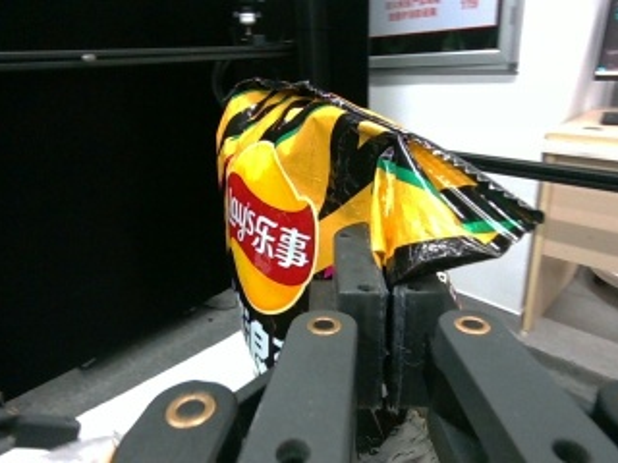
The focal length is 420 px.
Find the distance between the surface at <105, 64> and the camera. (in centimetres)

112.3 cm

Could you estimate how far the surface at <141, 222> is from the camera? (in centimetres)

135.2 cm

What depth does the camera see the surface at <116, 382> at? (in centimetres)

131.5 cm

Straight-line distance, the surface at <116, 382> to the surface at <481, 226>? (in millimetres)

1453 mm

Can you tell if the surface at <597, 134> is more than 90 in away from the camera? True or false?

False

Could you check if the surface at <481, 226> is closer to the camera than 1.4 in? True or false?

False

